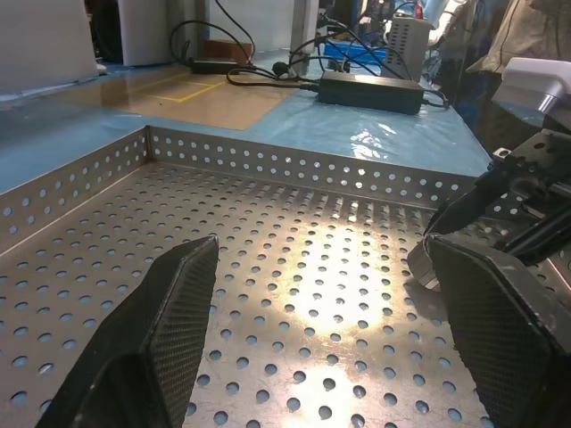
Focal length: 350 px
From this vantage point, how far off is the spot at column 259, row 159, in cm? 36.1 centimetres
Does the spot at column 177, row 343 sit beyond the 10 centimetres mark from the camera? no
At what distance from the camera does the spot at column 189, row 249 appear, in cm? 8.8 centimetres
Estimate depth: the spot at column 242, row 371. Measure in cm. 17.4 centimetres
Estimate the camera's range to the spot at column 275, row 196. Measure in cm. 33.2 centimetres
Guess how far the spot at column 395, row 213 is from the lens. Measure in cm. 32.0 centimetres
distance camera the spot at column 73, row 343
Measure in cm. 18.4 centimetres
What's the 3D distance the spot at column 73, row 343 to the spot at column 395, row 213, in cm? 26.2 centimetres
